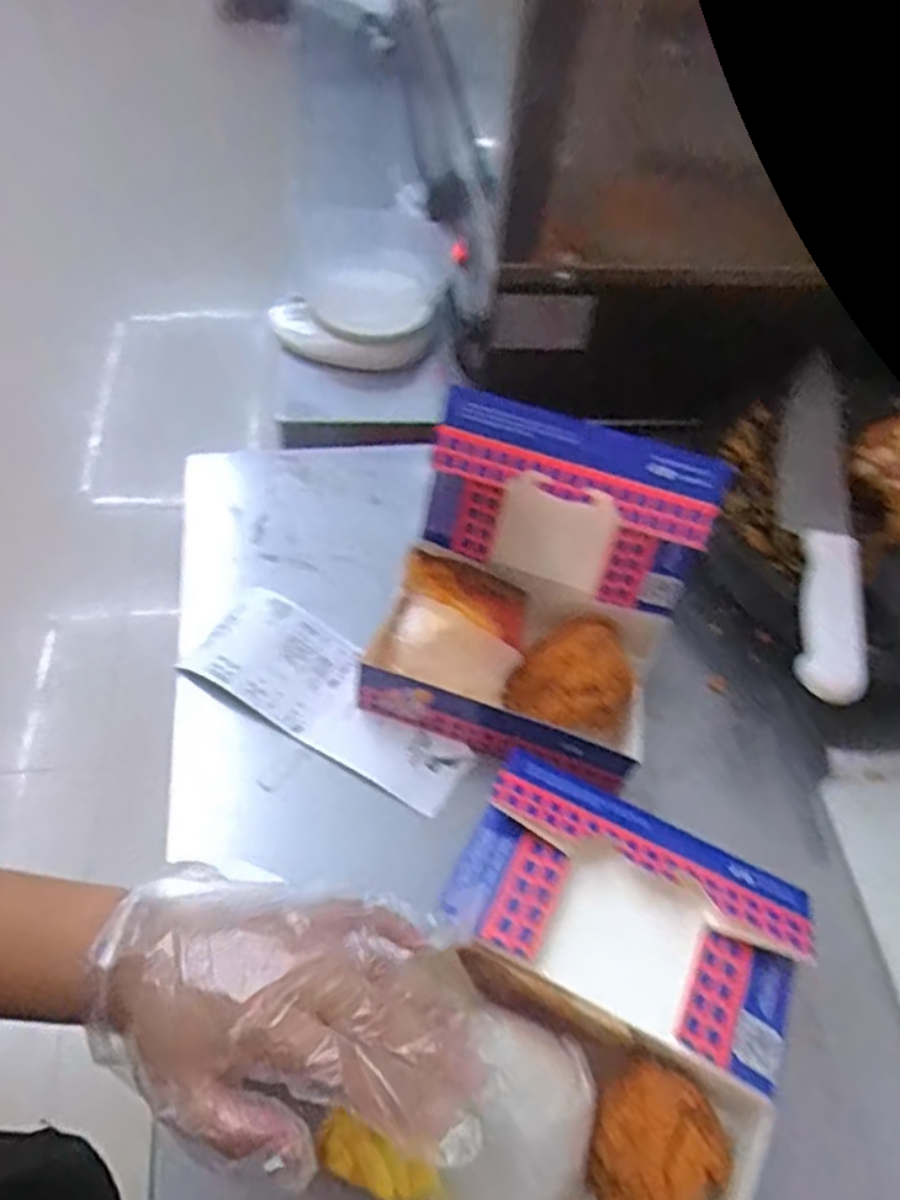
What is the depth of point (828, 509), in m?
0.56
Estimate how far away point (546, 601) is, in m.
0.42
